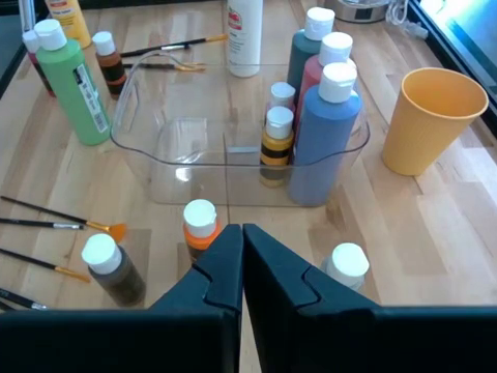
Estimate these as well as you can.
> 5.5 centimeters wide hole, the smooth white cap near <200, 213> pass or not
Yes.
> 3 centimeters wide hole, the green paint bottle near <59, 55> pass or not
No.
